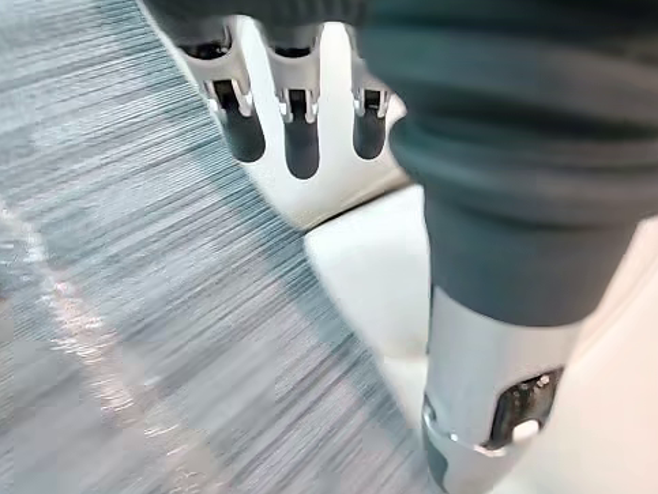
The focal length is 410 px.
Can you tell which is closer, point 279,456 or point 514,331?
point 514,331

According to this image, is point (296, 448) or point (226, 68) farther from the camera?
point (296, 448)

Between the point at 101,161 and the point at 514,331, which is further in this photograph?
the point at 101,161

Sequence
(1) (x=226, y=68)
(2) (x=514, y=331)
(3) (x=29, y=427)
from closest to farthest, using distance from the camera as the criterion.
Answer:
(2) (x=514, y=331), (1) (x=226, y=68), (3) (x=29, y=427)

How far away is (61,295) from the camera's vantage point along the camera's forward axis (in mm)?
524

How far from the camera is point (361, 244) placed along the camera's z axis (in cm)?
45.9

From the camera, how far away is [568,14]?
4.0 centimetres

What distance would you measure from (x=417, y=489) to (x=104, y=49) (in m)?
0.797

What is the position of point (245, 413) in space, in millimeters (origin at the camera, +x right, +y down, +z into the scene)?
(-112, 228, 584)

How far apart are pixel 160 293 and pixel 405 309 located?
0.325 meters

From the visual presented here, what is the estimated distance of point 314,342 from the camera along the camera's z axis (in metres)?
0.643

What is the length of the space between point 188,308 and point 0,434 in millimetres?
223

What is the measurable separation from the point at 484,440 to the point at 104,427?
1.786 feet

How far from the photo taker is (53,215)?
534 mm

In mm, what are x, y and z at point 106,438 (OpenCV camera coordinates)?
(-257, 224, 515)

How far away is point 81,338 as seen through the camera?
52.3cm

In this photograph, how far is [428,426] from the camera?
9.4cm

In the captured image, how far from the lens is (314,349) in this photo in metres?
0.641

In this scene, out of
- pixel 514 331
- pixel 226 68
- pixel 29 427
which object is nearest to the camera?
pixel 514 331

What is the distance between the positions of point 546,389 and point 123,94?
644 millimetres

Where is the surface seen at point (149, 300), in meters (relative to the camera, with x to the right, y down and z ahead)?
(-0.230, 0.068, 0.563)

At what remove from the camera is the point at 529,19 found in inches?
1.63

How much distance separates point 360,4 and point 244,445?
613 mm
